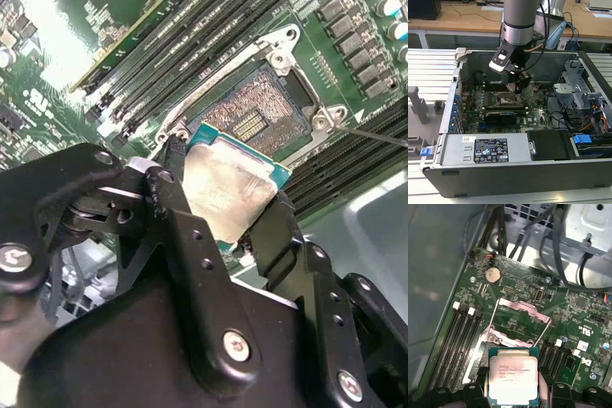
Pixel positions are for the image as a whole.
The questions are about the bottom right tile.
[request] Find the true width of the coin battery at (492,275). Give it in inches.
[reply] 0.8 inches.
